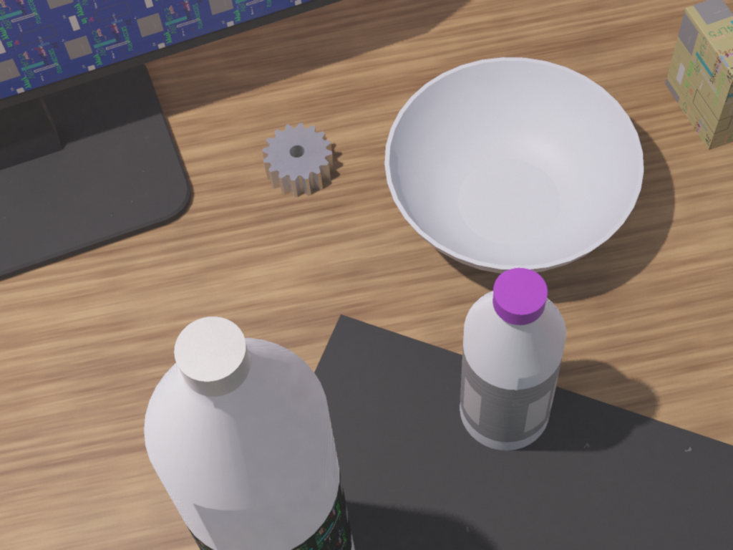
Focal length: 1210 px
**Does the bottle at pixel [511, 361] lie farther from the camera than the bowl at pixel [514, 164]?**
No

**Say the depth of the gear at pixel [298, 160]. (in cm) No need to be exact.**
90

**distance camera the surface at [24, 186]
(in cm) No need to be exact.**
92

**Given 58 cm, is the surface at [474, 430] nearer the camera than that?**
No

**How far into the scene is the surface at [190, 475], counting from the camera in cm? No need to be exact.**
55

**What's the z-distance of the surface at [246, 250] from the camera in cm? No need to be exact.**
89

